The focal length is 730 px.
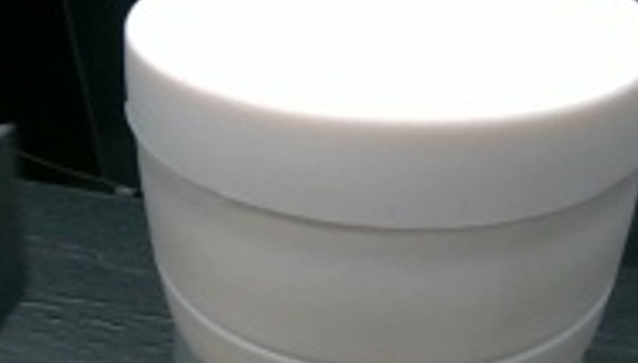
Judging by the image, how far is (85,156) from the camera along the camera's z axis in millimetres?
1531

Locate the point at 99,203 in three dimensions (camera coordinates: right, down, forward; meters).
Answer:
(-0.087, 0.008, 0.291)

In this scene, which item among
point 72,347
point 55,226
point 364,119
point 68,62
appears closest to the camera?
point 364,119

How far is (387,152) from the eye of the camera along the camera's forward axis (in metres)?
0.064

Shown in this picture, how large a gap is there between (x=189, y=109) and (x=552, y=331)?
45mm

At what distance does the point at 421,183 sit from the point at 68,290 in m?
0.202

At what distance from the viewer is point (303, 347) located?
75 mm

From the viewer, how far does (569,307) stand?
8.0cm

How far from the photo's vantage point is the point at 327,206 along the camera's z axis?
0.219 ft

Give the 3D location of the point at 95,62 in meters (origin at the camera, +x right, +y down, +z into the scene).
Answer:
(-0.495, -0.264, 1.588)

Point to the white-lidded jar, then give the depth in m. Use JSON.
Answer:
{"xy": [397, 203], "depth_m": 0.066}

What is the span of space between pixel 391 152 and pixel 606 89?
0.023m

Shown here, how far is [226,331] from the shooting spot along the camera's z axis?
7.9cm

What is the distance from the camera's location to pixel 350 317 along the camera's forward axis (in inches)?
2.84

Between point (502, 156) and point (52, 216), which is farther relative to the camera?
point (52, 216)

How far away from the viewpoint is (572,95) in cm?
6.8

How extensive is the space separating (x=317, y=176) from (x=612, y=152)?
3.0cm

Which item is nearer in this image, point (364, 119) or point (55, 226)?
point (364, 119)
